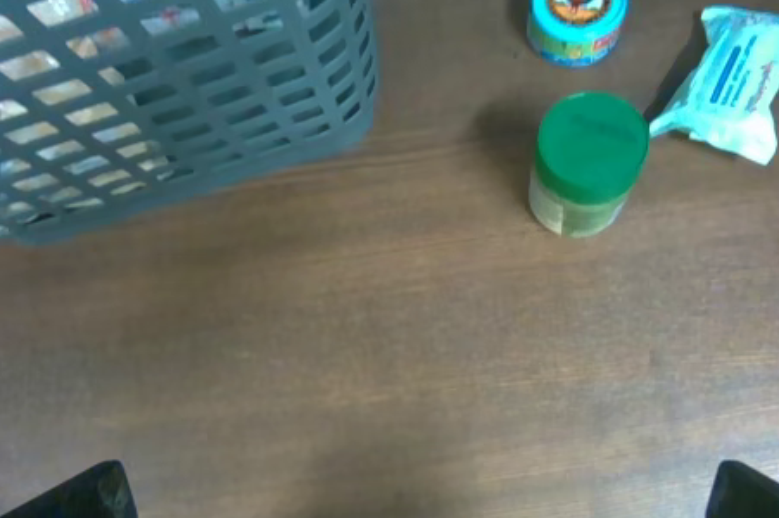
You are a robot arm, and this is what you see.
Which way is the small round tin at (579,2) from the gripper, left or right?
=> right
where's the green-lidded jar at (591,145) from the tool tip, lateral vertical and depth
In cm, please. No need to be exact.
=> right by 10, up by 1, forward by 27
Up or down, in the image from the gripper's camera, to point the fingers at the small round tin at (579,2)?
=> up
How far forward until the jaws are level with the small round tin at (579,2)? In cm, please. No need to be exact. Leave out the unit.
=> 41
